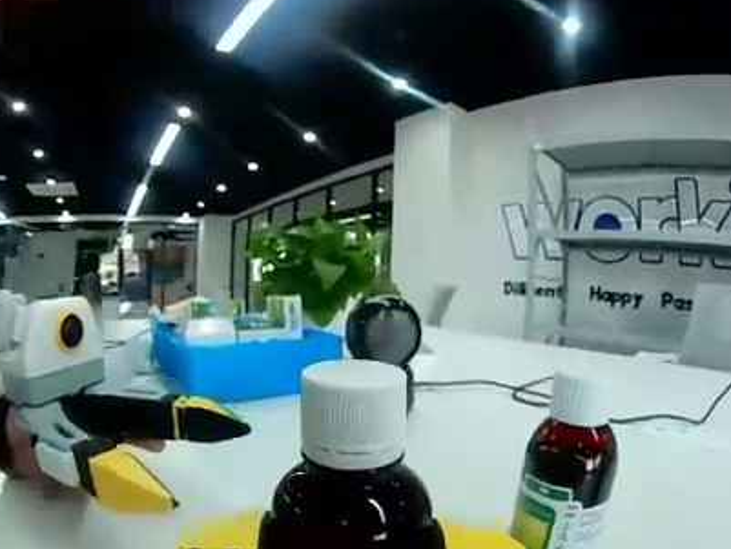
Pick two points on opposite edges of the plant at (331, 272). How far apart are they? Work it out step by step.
Physical size ≈ 25.0 cm
Opposite edges: (261, 272), (376, 272)
Size in the image = 376 − 261 = 115 px
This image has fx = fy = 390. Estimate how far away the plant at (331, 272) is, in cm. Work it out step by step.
Distance = focal length × physical size ÷ size in the image = 390 × 25.0 ÷ 115 = 84.8 cm
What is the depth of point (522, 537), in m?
0.16
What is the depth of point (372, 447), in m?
0.09
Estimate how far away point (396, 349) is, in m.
0.44
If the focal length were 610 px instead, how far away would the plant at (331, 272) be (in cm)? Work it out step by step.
Distance = focal length × physical size ÷ size in the image = 610 × 25.0 ÷ 115 = 132.6 cm
